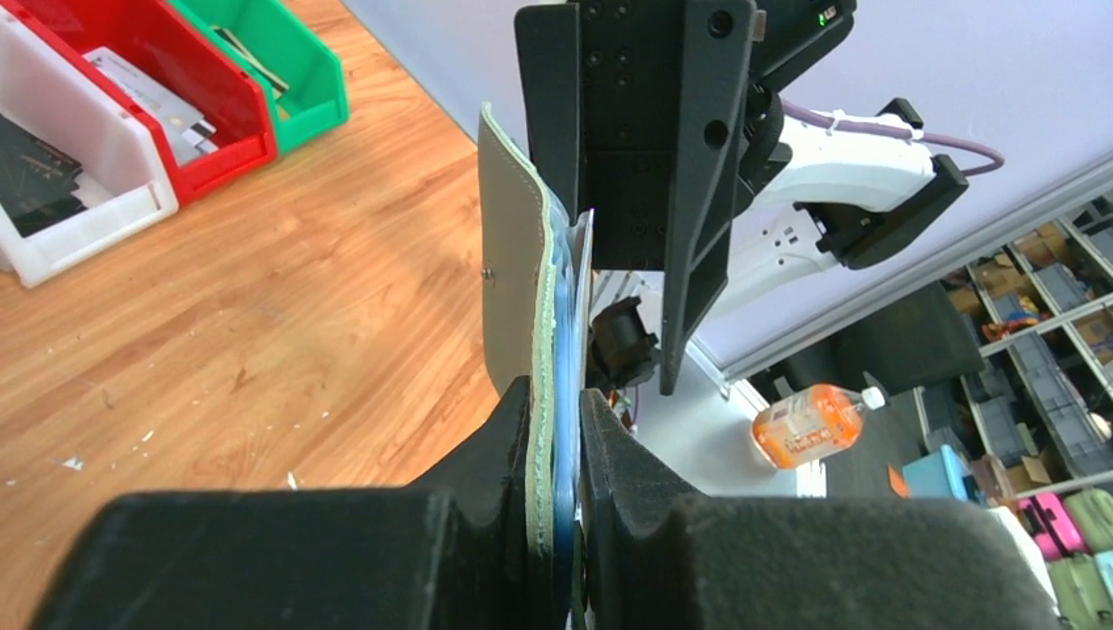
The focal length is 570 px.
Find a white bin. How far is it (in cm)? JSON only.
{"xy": [51, 101], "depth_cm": 40.9}
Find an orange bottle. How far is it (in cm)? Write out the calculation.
Location: (809, 427)
Edge pixels: (757, 446), (884, 395)
Size in pixels = √((884 - 757)² + (446 - 395)²) = 137 px
Physical size ≈ 20.7 cm
Distance from the camera = focal length · physical size / size in pixels = 570 · 20.7 / 137 = 86.1 cm
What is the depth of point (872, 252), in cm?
49.9
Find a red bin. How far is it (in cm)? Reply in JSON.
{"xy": [152, 38], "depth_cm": 49.6}
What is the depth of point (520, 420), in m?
0.109
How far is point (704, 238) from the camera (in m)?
0.198
